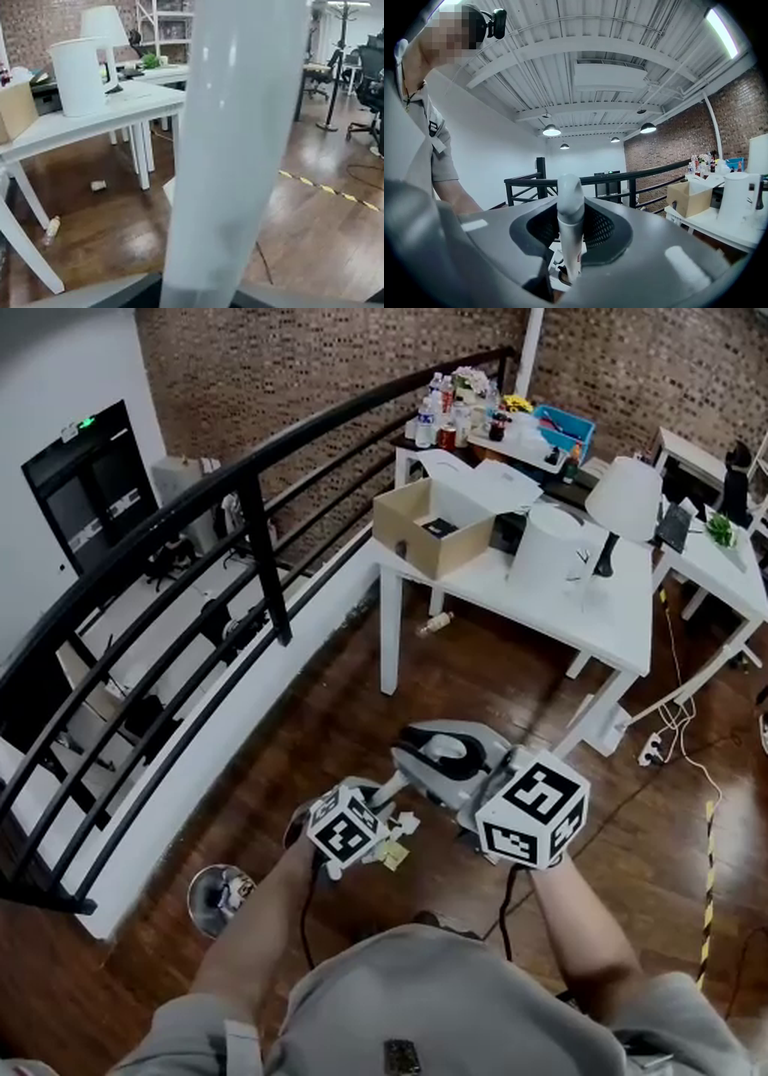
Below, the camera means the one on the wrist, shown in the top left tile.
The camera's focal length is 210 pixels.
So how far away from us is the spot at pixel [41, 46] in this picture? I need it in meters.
About 2.480 meters.
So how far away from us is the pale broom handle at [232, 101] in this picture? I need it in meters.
About 0.054 meters.
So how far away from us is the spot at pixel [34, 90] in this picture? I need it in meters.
About 0.633 meters.
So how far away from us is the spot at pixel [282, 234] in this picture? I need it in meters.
About 1.129 meters.
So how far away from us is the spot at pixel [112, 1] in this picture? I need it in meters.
About 2.855 meters.
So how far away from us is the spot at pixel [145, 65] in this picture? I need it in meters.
About 1.713 meters.
